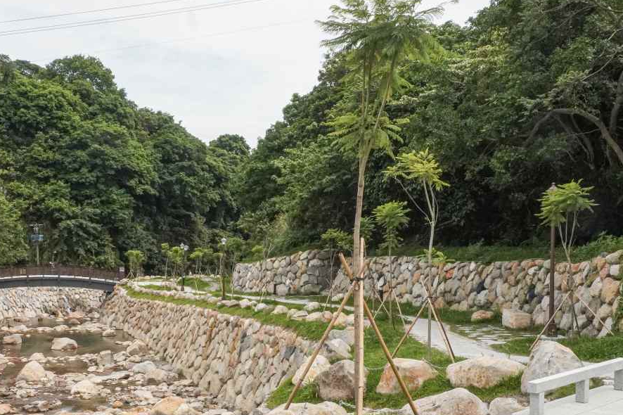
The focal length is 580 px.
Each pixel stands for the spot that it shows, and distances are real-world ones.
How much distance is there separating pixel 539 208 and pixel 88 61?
57112mm

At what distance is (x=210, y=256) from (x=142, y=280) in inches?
216

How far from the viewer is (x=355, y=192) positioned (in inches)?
997

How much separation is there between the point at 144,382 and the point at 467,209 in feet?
41.3

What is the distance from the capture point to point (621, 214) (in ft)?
57.9

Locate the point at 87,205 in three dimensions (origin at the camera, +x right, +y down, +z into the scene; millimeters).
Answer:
(-18118, -193, 45575)

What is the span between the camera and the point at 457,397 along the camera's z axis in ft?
24.9

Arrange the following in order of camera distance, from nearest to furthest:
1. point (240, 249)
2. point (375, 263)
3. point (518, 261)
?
1. point (518, 261)
2. point (375, 263)
3. point (240, 249)

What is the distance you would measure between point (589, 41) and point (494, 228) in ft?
27.2

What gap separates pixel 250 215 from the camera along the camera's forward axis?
35.7m

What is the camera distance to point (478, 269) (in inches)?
730

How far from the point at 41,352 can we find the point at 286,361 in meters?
14.4

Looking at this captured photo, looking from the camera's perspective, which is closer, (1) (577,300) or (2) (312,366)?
(2) (312,366)

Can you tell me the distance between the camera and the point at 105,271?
3890 centimetres

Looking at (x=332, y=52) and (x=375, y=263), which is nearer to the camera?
(x=332, y=52)

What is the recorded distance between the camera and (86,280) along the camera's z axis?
35377 mm

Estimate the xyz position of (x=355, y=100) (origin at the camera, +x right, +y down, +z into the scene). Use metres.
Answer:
(1.06, -2.66, 14.86)

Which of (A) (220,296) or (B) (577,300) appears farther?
(A) (220,296)

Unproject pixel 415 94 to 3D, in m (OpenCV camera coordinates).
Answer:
(3.84, -4.22, 22.50)

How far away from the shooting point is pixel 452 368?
9.33m

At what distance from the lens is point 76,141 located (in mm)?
47884

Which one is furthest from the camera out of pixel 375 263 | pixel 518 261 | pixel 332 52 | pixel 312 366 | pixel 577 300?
pixel 375 263

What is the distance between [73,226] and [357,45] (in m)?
41.0
